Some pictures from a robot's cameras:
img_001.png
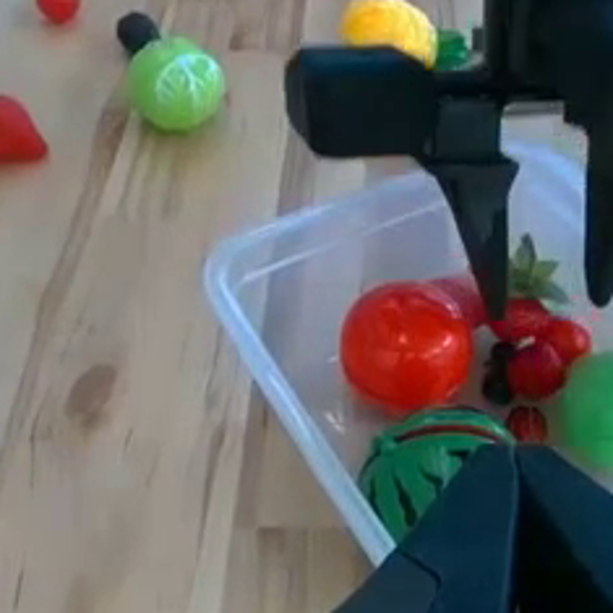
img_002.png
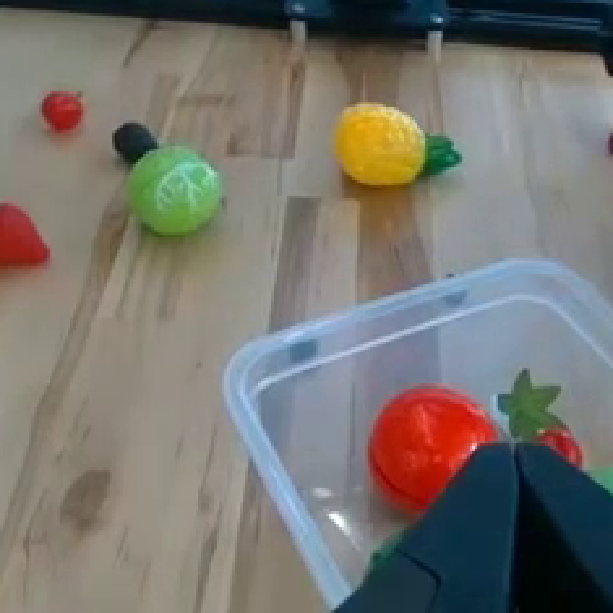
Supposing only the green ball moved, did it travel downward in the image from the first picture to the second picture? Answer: Yes.
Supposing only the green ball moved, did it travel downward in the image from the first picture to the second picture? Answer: Yes.
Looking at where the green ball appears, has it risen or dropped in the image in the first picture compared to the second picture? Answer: Risen.
